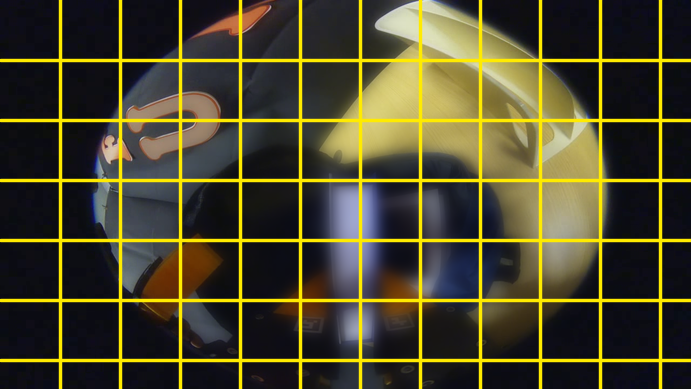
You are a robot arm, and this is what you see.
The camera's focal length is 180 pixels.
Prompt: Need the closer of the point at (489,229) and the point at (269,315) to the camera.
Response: the point at (269,315)

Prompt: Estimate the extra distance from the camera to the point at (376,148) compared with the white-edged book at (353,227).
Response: 260 mm

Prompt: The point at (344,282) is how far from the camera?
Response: 121 mm

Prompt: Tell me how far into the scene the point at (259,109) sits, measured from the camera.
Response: 371 mm

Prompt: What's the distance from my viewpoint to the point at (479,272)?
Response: 153 mm

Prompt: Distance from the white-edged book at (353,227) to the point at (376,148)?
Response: 312 mm

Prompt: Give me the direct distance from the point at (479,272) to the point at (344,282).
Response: 175 mm

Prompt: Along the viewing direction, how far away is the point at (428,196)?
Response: 219 mm

